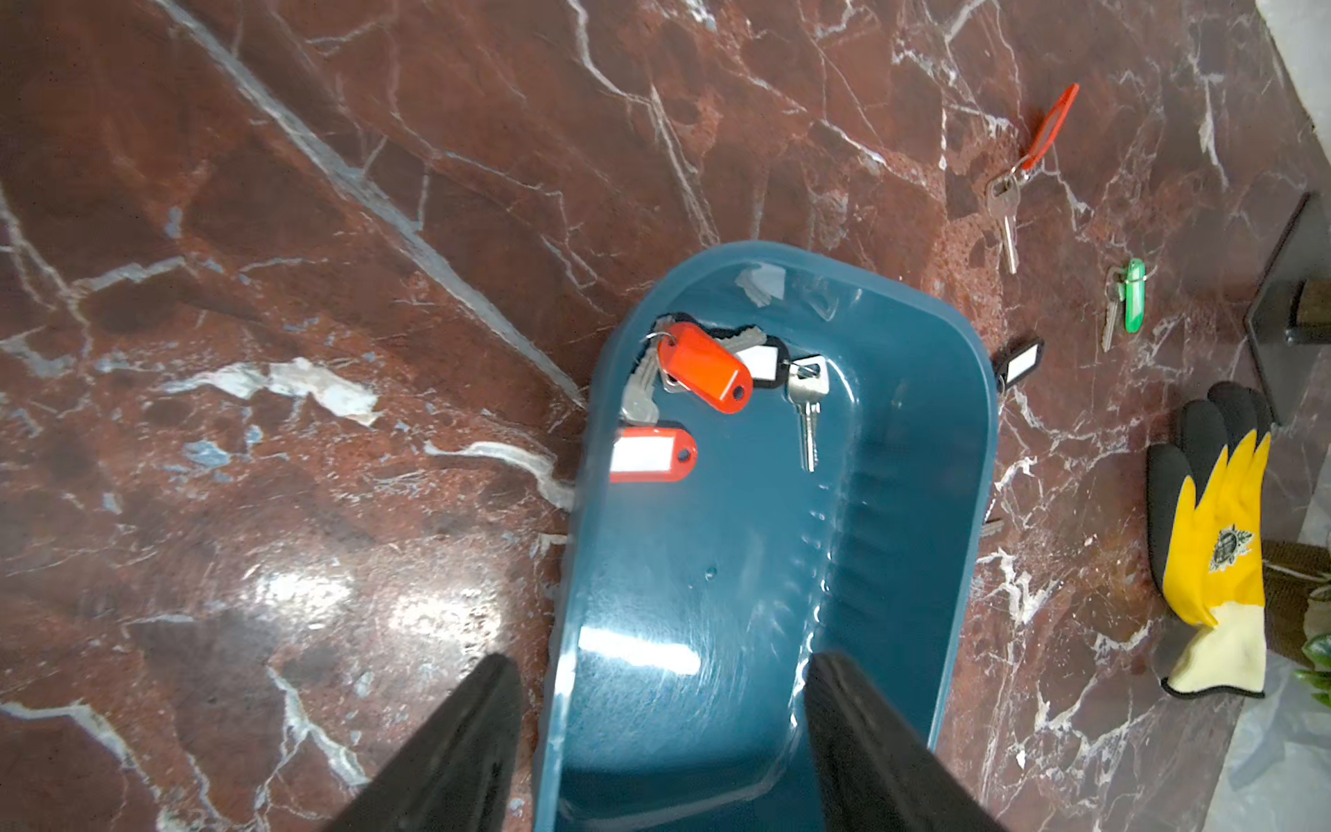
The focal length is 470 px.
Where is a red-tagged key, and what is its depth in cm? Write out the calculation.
Location: (699, 362)
Opposite edges: (688, 389), (722, 347)
Apparent size = √((722 - 688)² + (389 - 347)²) = 54 px
Actual size ≈ 2.2 cm
Depth = focal length · actual size / apparent size = 470 · 2.2 / 54 = 19.1 cm
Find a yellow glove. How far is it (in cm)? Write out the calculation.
Location: (1203, 530)
Opposite edges: (1203, 693), (1210, 389)
Apparent size = √((1210 - 1203)² + (693 - 389)²) = 304 px
Actual size ≈ 24.1 cm
Depth = focal length · actual size / apparent size = 470 · 24.1 / 304 = 37.3 cm
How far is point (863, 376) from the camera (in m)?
0.229
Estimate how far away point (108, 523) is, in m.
0.138
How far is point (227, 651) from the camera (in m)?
0.152
